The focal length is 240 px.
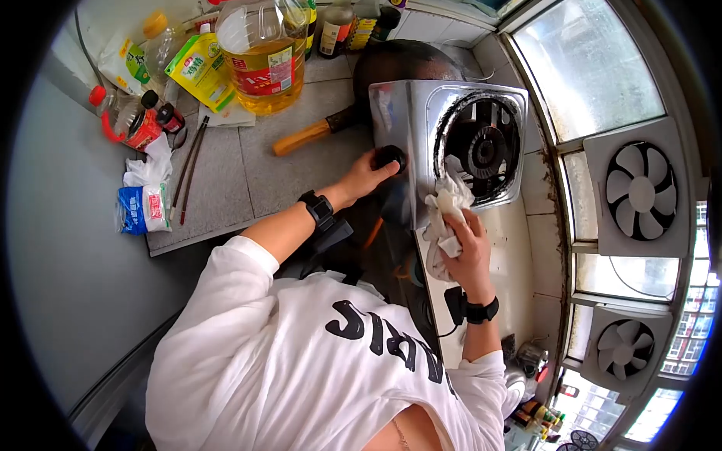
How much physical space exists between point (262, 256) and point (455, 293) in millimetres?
315

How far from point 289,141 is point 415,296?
59.3 centimetres

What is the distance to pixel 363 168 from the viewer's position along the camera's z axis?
0.40 m

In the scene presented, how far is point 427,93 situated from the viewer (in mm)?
336

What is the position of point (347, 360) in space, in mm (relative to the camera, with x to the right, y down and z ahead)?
(-13, 123, 190)

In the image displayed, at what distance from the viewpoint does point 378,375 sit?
19.0 cm

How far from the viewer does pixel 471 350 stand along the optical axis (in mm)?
327

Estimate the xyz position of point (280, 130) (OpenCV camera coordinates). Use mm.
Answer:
(-178, -208, 465)

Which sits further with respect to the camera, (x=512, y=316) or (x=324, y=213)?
(x=512, y=316)

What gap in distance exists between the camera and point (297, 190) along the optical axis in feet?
1.57

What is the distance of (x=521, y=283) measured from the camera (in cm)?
75.1

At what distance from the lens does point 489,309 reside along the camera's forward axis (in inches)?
12.43

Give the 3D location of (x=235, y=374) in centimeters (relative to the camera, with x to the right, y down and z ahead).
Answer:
(-9.1, 10.7, 12.6)

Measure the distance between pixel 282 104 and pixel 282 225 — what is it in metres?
0.31

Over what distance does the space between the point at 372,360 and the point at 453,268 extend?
216mm

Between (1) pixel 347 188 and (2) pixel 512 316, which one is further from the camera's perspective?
(2) pixel 512 316

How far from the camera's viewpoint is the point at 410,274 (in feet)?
2.20

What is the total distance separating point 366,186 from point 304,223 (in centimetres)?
11.7

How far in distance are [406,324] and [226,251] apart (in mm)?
267

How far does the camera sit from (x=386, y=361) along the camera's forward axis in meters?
0.21
